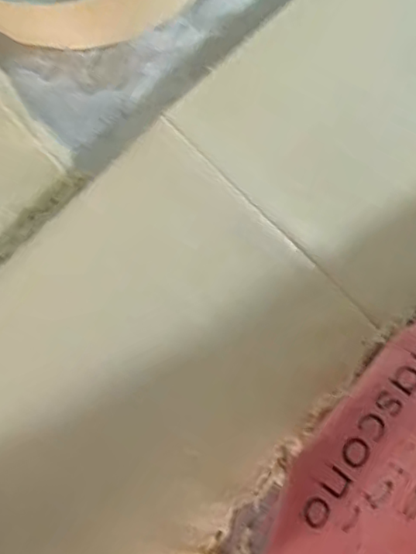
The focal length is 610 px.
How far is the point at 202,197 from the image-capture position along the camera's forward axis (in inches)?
19.20

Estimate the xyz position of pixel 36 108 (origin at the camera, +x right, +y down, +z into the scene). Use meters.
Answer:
(-0.158, -0.157, 0.566)

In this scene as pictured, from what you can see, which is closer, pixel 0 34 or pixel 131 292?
pixel 131 292

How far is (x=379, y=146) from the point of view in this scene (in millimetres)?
485

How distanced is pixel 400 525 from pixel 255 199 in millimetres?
293

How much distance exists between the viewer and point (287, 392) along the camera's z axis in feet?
1.53

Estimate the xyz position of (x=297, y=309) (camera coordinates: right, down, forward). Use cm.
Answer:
(6.9, 2.4, 46.9)

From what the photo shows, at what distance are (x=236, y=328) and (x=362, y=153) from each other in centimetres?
17.5

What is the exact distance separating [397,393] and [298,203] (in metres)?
0.19

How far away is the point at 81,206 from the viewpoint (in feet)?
1.65

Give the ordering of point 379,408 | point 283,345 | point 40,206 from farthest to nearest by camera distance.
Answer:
point 40,206 → point 283,345 → point 379,408

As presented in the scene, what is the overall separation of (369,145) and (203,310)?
0.624ft

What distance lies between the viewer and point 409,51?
0.49m

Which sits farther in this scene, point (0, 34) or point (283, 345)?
point (0, 34)

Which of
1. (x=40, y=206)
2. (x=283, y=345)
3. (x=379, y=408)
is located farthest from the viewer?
(x=40, y=206)

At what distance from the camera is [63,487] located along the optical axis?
0.46 meters

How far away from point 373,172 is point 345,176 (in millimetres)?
23

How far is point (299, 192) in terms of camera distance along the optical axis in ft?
1.58

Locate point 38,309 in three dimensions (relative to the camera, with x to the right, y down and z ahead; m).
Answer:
(-0.129, 0.023, 0.491)

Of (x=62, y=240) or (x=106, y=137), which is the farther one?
(x=106, y=137)

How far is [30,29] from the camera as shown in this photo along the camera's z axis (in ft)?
1.87

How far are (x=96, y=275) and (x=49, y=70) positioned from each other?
0.22 metres

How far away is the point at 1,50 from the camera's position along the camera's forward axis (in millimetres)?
576
